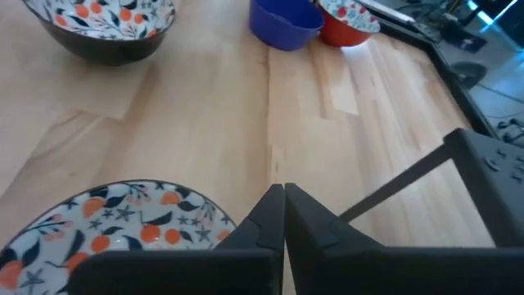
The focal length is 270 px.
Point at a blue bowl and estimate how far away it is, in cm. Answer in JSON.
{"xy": [281, 28], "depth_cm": 36.0}
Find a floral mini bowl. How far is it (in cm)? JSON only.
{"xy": [361, 21], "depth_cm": 47.0}
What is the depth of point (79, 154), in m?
0.21
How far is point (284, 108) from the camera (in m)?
0.32
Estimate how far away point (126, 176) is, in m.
0.21
